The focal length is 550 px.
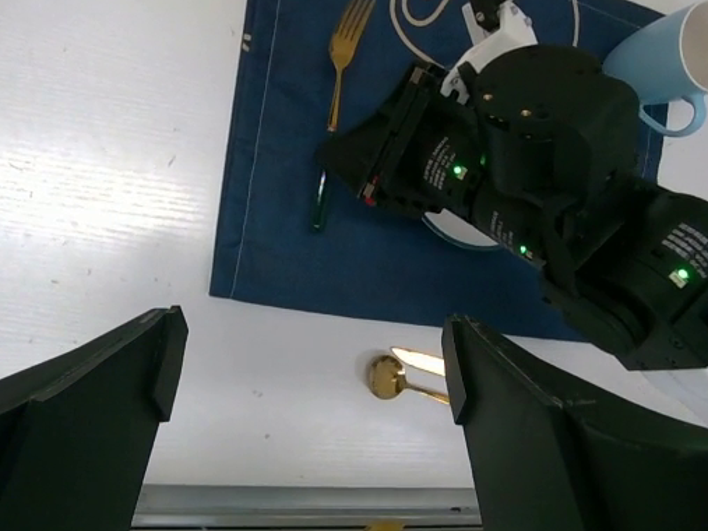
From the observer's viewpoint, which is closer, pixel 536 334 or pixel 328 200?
pixel 328 200

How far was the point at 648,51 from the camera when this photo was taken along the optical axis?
0.522m

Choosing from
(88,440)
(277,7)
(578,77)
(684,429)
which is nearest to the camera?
(684,429)

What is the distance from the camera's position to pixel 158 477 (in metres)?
0.457

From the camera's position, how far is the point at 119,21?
427 millimetres

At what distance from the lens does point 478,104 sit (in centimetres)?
26.1

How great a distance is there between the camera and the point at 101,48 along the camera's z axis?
1.390 feet

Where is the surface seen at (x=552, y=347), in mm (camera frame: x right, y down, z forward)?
(208, 86, 585)

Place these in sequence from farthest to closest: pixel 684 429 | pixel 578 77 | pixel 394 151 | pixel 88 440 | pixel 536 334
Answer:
pixel 536 334, pixel 394 151, pixel 578 77, pixel 88 440, pixel 684 429

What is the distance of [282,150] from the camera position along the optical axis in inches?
18.71

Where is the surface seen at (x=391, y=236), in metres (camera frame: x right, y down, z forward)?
(0.035, -0.027, 0.513)

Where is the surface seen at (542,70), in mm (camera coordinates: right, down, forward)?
(88, -92, 260)

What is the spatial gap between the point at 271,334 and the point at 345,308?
0.234 ft

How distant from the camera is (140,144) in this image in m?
0.438

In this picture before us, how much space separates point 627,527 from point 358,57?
0.483 metres

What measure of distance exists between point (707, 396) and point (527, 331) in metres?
0.295

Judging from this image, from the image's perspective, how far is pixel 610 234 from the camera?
11.39 inches

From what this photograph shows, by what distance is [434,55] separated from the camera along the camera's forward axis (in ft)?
1.701

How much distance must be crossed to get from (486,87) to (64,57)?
0.335m

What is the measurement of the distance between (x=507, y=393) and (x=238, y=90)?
41.6 centimetres

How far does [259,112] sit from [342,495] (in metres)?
0.358

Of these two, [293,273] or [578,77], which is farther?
[293,273]
